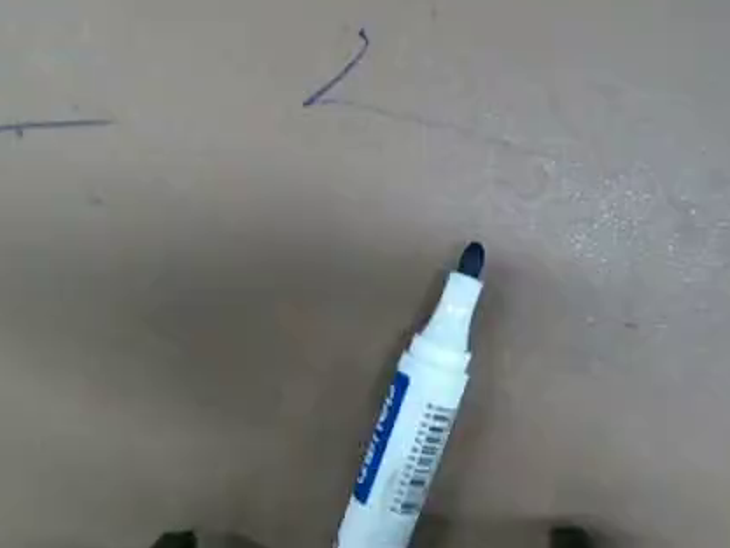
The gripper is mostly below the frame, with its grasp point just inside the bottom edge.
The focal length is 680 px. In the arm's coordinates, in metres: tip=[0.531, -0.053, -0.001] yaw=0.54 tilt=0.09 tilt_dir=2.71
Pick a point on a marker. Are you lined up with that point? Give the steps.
Marker: at (398, 468)
Going straight down, the gripper lands at: (380, 541)
Error right in the image ≈ 0.006 m
Error up in the image ≈ 0.021 m
Image right, in the arm's axes = (cos(yaw), sin(yaw)) = (cos(0.54), sin(0.54)) = (0.858, 0.514)
Image up, in the arm's axes = (-sin(yaw), cos(yaw)) = (-0.514, 0.858)
Move = error right × image right + error up × image up = 0.006 × (0.858, 0.514) + 0.021 × (-0.514, 0.858) = (-0.006, 0.021) m
Target = tip + move = (0.531, -0.053) + (-0.006, 0.021) = (0.525, -0.032) m
Length of the move = √((-0.006)² + 0.021²) = 0.022 m
Lined up (within 0.02 m)? 0.022 ≥ 0.02, so no
